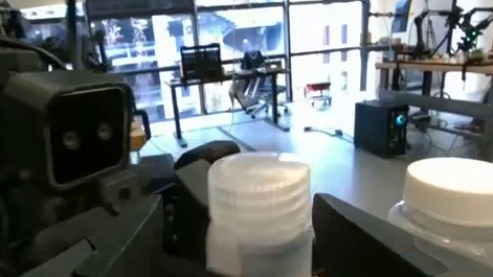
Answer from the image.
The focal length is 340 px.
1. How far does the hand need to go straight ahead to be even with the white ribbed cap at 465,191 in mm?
40 mm.
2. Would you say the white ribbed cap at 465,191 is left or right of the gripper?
Right.
